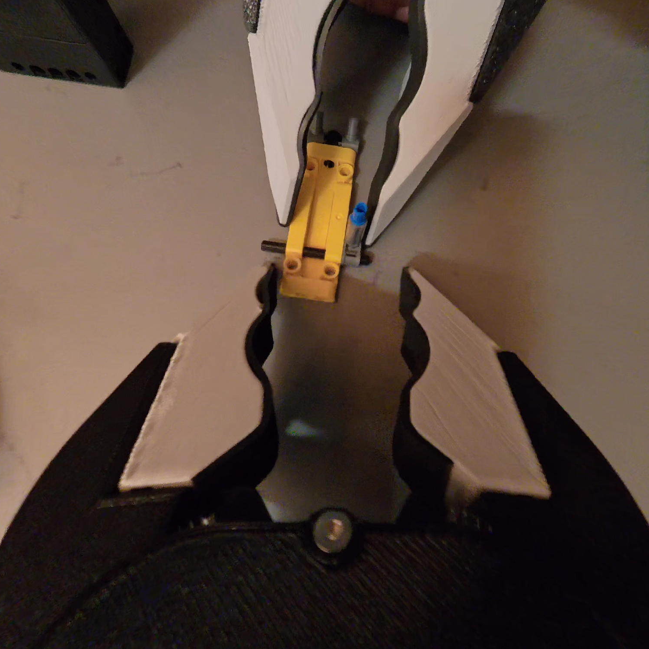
**How far away does the spot at (196, 141) sit from the point where this was shot?**
roughly 16.3 cm

**What is the distance between the camera and the spot at (209, 221)?**
roughly 15.6 cm

**How far from the spot at (170, 52) is the spot at (60, 493)?**
roughly 19.9 cm

**Tell me how far it is between the spot at (206, 287) and the spot at (154, 262).**
roughly 2.5 cm

